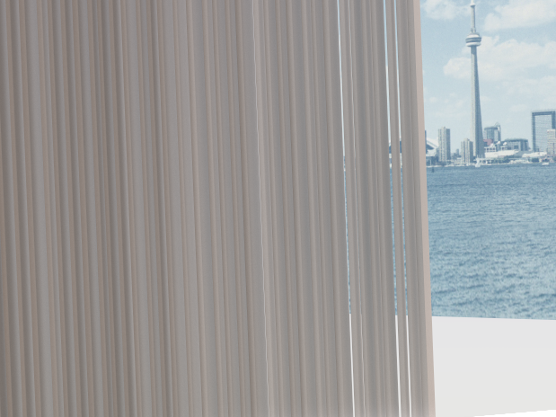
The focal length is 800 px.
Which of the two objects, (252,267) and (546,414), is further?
(546,414)

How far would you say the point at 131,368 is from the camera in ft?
6.26

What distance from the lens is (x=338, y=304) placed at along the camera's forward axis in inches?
75.6

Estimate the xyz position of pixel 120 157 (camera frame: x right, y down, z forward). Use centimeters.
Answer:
(-36, -12, 188)

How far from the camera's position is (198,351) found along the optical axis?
1936 millimetres

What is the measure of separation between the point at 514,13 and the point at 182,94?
3029cm

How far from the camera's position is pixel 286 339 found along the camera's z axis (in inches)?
76.6

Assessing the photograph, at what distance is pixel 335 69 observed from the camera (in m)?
1.92

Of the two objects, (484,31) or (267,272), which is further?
(484,31)

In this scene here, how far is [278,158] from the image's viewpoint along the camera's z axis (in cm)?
192

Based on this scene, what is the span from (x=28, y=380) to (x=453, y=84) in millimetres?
30543

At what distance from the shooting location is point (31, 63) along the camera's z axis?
1.86 m

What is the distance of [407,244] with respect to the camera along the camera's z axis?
6.33 feet

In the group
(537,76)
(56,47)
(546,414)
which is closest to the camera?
(56,47)

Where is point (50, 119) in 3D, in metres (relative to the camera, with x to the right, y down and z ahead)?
(-0.52, -0.21, 1.87)

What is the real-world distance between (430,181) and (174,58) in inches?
1198

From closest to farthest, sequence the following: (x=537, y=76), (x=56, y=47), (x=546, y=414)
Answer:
(x=56, y=47) → (x=546, y=414) → (x=537, y=76)

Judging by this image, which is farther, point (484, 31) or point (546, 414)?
point (484, 31)

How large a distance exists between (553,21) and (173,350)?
30.2 m

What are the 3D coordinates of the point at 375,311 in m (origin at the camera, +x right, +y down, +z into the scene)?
(0.24, 0.25, 1.93)

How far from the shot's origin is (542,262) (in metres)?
29.9

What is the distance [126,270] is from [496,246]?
30.1 metres

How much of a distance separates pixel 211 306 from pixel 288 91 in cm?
55
